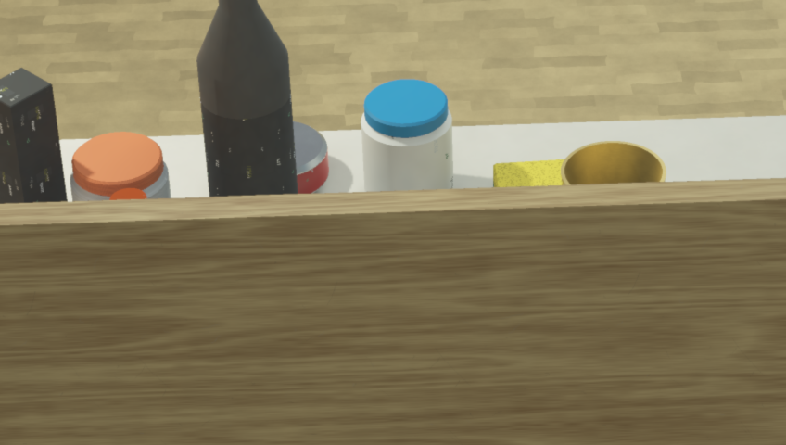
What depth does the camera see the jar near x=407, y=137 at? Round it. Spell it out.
Two hundred thirty centimetres
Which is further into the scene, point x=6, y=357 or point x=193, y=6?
Point x=193, y=6
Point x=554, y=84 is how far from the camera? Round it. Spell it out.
Three hundred ninety centimetres
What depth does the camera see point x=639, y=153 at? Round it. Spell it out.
Two hundred twenty-five centimetres
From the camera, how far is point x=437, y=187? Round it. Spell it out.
Two hundred thirty-four centimetres
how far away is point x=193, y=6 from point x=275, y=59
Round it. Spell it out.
One hundred ninety-two centimetres
